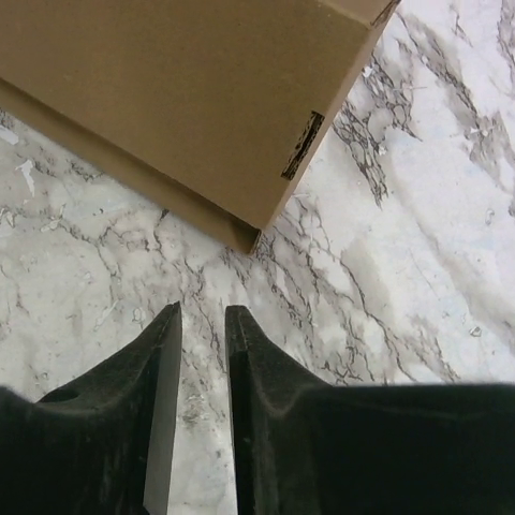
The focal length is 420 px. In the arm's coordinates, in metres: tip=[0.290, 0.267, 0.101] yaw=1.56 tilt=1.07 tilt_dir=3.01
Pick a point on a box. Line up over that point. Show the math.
Box: at (203, 102)
Going straight down, the gripper lands at: (175, 319)
Offset right in the image ≈ -0.001 m
Offset up in the image ≈ 0.076 m
Image right, in the arm's axes = (cos(yaw), sin(yaw)) = (cos(1.56), sin(1.56)) = (0.011, 1.000)
Image up, in the arm's axes = (-sin(yaw), cos(yaw)) = (-1.000, 0.011)
Move = offset right × image right + offset up × image up = -0.001 × (0.011, 1.000) + 0.076 × (-1.000, 0.011) = (-0.076, 0.000) m
New position = tip + move = (0.290, 0.267) + (-0.076, 0.000) = (0.214, 0.267) m
Distance to move = √((-0.076)² + 0.000²) = 0.076 m
Lined up before the move (within 0.02 m)? 0.076 ≥ 0.02, so no
